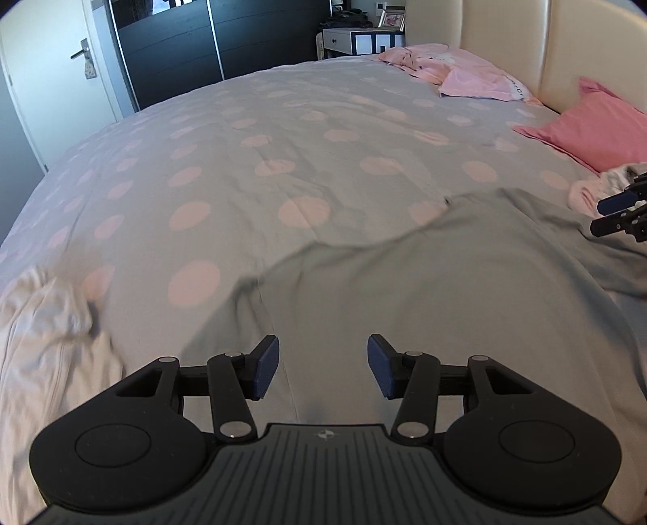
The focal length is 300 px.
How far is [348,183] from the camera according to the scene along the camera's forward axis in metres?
0.46

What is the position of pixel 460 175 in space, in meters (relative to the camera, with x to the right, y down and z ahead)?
(0.231, -0.161, 0.462)

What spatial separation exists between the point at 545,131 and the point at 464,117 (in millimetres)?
234

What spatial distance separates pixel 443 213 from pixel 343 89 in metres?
0.67

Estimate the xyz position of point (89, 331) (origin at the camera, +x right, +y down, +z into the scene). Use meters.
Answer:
(-0.294, 0.078, 0.287)

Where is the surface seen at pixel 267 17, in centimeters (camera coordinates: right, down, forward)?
(-41.2, -181.5, 157.7)

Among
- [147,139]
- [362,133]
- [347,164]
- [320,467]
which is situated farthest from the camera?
[147,139]

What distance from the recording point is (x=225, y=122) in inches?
27.92

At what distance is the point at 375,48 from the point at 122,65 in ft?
5.61

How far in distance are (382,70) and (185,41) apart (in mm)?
1521

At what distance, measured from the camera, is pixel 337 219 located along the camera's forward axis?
0.40 meters

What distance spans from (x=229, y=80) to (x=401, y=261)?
124.4 cm

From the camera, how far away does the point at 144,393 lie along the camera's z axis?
79mm

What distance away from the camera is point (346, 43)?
1.37 m

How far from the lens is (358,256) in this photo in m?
0.34

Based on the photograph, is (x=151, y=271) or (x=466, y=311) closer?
(x=466, y=311)

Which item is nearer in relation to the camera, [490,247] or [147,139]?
[490,247]

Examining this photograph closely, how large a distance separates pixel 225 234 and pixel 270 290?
126mm

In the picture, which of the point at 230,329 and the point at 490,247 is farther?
the point at 490,247

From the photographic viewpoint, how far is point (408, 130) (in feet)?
1.93

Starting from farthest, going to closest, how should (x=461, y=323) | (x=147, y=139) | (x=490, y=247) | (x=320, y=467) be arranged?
(x=147, y=139), (x=490, y=247), (x=461, y=323), (x=320, y=467)

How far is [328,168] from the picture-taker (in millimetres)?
493

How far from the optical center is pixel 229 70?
175.8 cm
